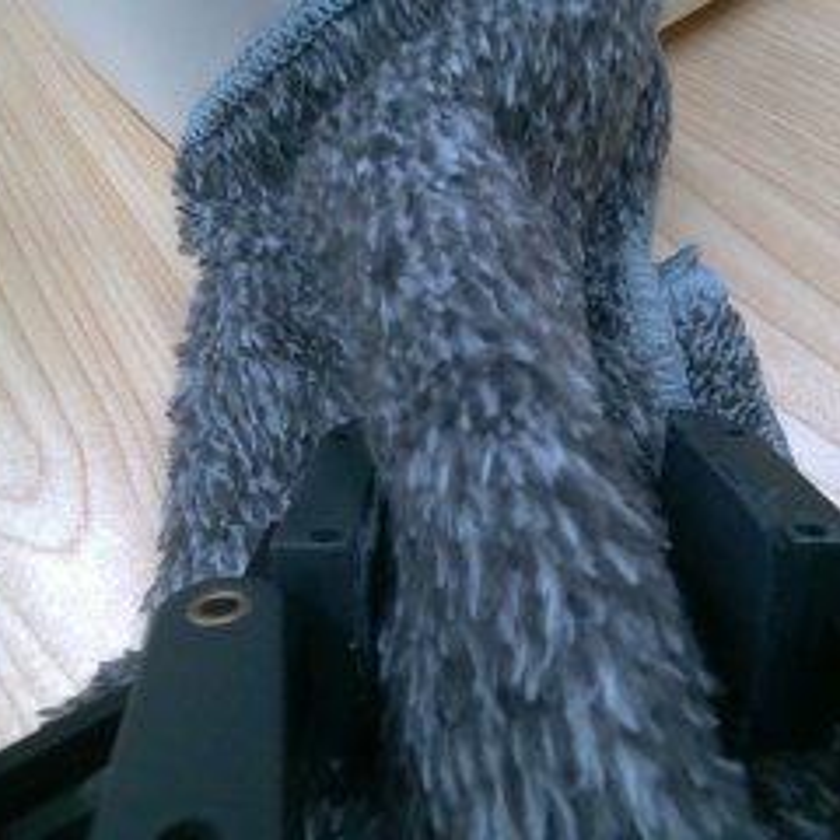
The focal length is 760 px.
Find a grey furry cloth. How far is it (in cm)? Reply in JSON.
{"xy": [428, 134], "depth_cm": 9.3}
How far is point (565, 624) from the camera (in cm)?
6.0
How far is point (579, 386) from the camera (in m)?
0.076
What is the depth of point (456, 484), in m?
0.069
